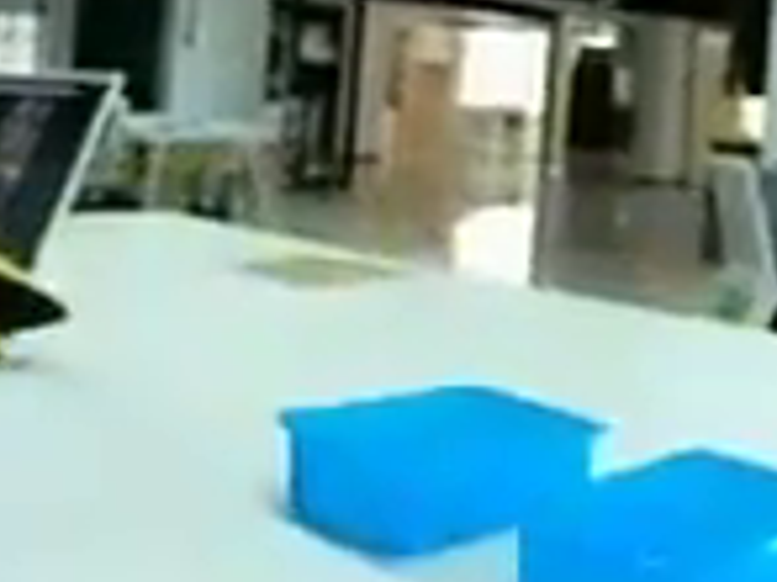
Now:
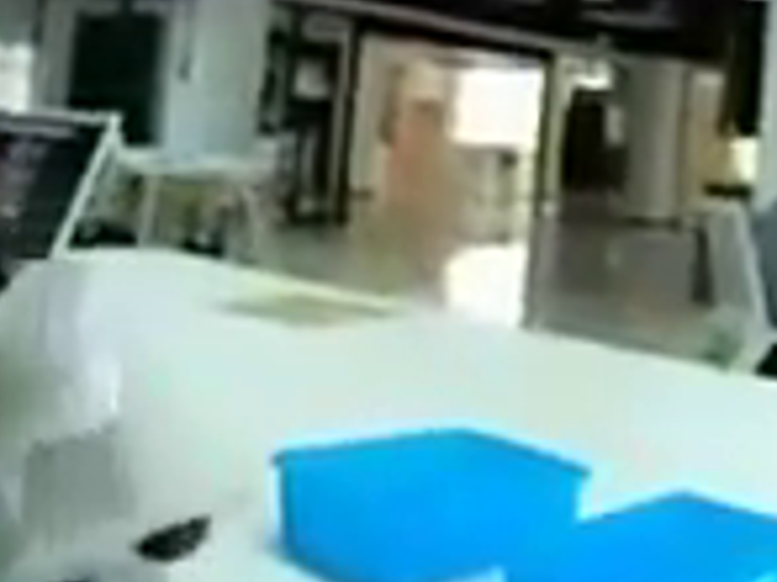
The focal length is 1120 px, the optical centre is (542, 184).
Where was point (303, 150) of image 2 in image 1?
[310, 115]
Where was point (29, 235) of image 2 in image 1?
[31, 199]
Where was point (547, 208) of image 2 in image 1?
[553, 169]
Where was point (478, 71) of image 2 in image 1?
[483, 32]
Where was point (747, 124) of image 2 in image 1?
[755, 83]
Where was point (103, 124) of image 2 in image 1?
[105, 84]
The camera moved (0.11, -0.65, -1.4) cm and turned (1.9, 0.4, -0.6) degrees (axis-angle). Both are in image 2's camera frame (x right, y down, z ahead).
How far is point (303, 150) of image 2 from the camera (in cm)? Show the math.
Same point in image 1: (310, 115)
Lens distortion: small
Without the rotation = (310, 115) rotated by (-1.9, -0.4, 0.6) degrees = (303, 150)
Parallax in x = 303 - 303 = 0 px, too small to triangulate
Estimated depth ≈ 489.9 cm
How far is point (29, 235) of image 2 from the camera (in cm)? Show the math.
Same point in image 1: (31, 199)
Lens distortion: too large to triangulate
Estimated depth ≈ 92.5 cm
